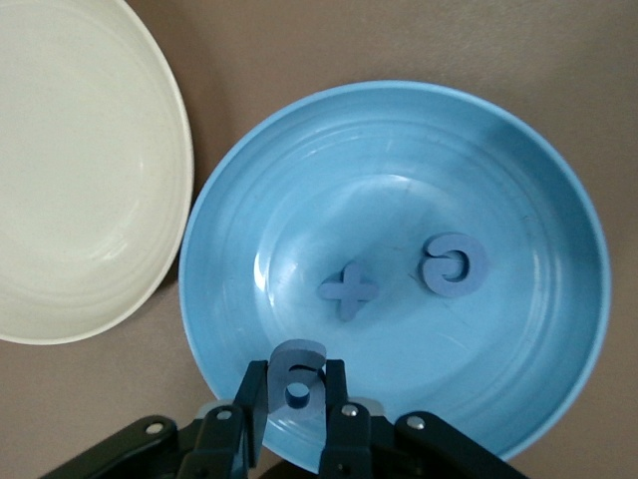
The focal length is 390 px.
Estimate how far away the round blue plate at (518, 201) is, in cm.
17.5
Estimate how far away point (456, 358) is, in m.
0.205
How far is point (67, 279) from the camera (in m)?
0.228
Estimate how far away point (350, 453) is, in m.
0.091
